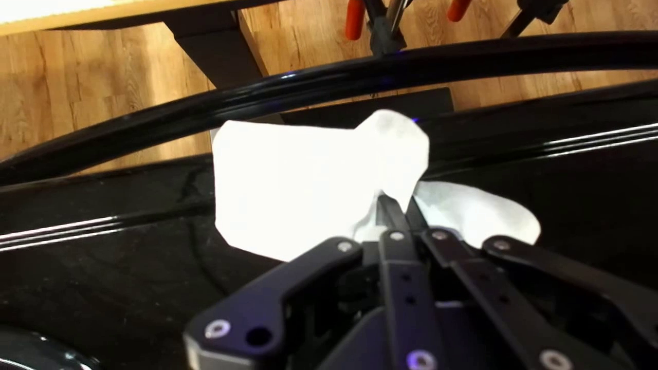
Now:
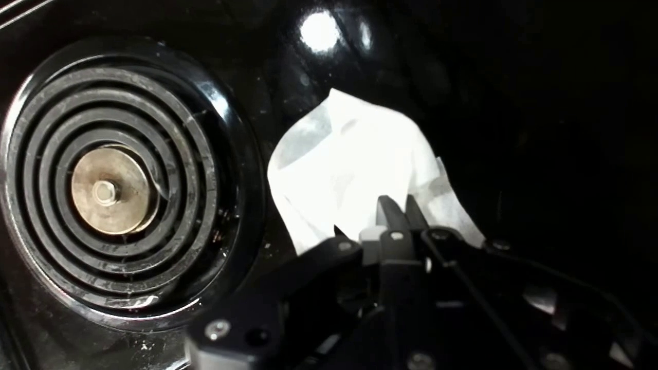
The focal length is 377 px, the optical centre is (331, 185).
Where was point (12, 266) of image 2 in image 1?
out of view
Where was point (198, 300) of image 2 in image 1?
out of view
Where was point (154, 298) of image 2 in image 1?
out of view
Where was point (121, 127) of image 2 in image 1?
out of view
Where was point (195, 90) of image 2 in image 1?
out of view
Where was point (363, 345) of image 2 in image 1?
on the gripper
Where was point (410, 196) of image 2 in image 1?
moved
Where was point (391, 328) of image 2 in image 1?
on the gripper
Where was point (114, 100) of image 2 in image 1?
out of view
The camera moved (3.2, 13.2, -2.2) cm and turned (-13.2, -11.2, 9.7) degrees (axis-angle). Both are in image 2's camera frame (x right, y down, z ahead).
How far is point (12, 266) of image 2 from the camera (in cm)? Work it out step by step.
Same point in image 1: out of view, so can't triangulate
Depth ≈ 26.5 cm
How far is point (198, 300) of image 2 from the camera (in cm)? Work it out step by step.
Same point in image 1: out of view, so can't triangulate
Depth ≈ 23.7 cm
